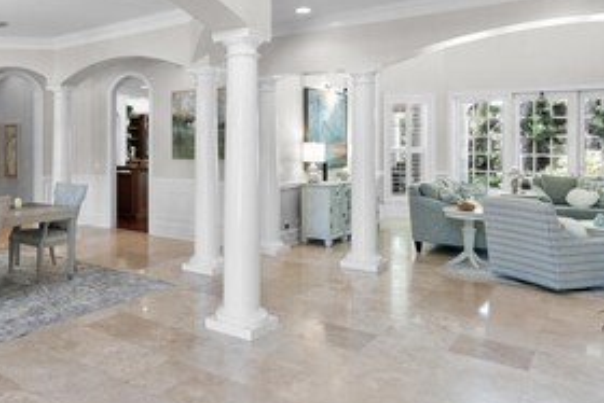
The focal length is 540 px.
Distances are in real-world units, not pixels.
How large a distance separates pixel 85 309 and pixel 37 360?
103cm

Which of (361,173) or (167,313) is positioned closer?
(167,313)

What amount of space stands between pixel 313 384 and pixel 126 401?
3.53 ft

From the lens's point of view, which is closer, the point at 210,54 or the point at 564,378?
the point at 564,378

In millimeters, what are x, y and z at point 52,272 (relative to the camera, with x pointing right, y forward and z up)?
(-2579, 5208, -756)

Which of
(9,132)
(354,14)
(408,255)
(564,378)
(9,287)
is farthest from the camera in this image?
(9,132)

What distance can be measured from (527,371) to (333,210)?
3.91 m

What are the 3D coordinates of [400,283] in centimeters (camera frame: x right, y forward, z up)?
(83, 573, -74)

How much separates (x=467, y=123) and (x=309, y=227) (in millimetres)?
4207

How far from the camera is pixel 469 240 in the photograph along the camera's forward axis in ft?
21.4

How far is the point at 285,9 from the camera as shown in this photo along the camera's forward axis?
5.35m

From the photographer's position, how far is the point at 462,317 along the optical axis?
4764 millimetres

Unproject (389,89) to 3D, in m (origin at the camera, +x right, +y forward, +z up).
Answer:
(1.44, 10.38, 2.10)

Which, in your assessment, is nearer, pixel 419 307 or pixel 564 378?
pixel 564 378

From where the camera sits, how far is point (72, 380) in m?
2.99

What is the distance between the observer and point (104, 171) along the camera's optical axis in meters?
7.91

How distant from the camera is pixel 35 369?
121 inches

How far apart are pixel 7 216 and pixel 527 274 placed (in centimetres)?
480

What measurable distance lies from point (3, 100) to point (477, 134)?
8449 mm

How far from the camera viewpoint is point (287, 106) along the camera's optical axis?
7833 mm

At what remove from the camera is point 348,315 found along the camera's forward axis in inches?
181

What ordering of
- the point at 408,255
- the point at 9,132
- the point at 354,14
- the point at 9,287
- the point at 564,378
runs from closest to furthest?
the point at 564,378 < the point at 9,287 < the point at 354,14 < the point at 408,255 < the point at 9,132

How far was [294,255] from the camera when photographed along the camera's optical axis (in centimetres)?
682
